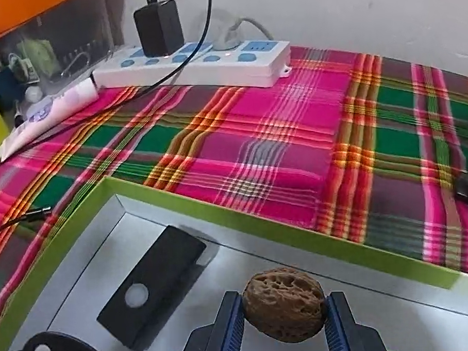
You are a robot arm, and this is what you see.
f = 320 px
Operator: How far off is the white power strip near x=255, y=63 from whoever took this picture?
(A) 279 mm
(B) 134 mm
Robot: A
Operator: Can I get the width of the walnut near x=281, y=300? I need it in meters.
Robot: 0.028 m
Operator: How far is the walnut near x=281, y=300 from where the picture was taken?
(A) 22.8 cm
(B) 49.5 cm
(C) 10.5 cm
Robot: C
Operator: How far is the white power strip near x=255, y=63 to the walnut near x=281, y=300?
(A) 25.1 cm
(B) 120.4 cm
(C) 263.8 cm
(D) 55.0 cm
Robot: A
